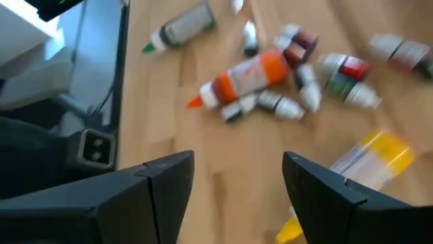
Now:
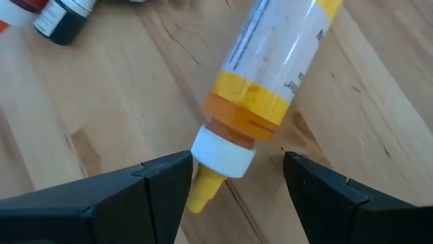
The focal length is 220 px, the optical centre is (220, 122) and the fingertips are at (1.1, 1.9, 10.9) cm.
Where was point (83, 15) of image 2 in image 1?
[245, 114]
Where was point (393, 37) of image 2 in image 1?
out of view
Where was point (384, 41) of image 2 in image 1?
out of view
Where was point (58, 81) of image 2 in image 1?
[215, 141]
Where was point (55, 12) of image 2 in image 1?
[235, 110]
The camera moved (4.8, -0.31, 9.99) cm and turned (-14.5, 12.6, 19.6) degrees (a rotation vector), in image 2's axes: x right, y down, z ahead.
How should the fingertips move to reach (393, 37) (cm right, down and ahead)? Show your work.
Same point in image 1: out of view, so can't triangulate
Estimated depth ~ 10.2 cm
Right of the camera ~ 8.2 cm
Down from the camera ~ -4.0 cm
From the fingertips = (right, down, depth) - fingertips = (8.2, -4.0, 10.2) - (1.1, 1.9, 10.9) = (7.1, -5.9, -0.7) cm
Between the fingers? no
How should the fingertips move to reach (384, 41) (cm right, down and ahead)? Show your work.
Same point in image 1: out of view, so can't triangulate
Estimated depth ~ 10.3 cm
Right of the camera = (x - centre x) * depth / focal length = (384 - 220) * 10.3 / 220 = 7.7 cm
Down from the camera = (y - centre y) * depth / focal length = (41 - 122) * 10.3 / 220 = -3.8 cm
From the fingertips = (right, down, depth) - fingertips = (7.7, -3.8, 10.3) - (1.1, 1.9, 10.9) = (6.6, -5.7, -0.6) cm
Between the fingers? no
